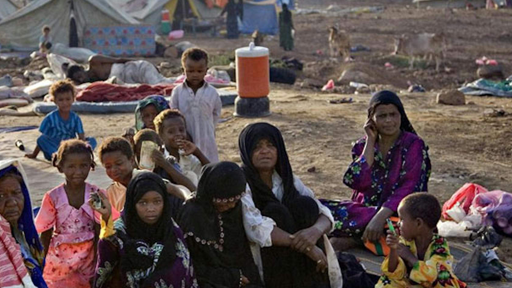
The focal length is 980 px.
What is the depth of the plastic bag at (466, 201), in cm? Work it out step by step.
Opposite edges: (444, 219), (479, 184)
Actual size: about 31.0 cm
Size in the image = sqrt((479 - 444)^2 + (219 - 184)^2) = 49 px
Distance from the camera = focal length * actual size / size in the image = 980 * 31.0 / 49 = 620.0 cm
